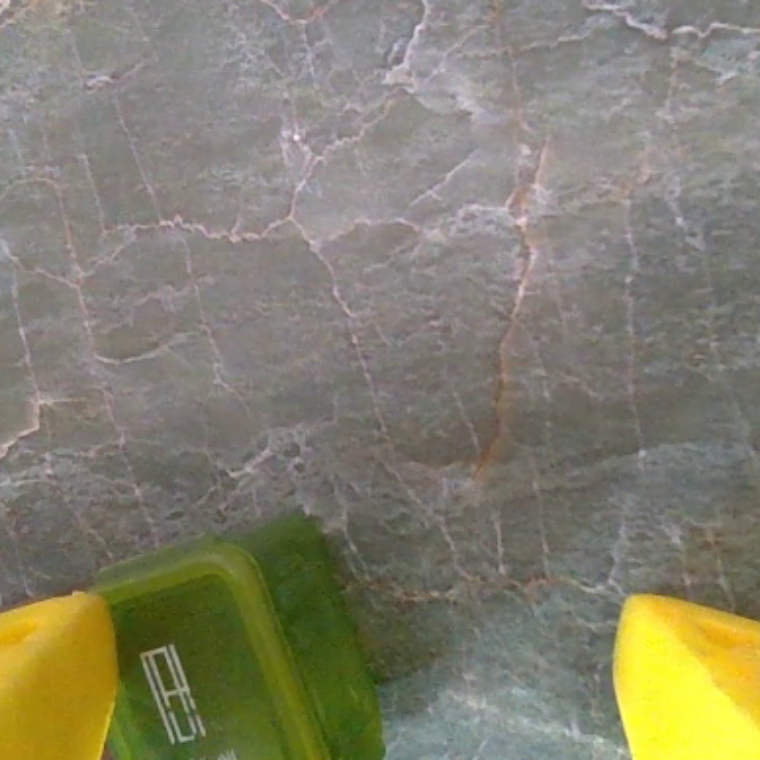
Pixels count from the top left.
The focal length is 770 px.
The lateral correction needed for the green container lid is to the left.
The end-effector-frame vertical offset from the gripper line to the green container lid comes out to 5 millimetres down.
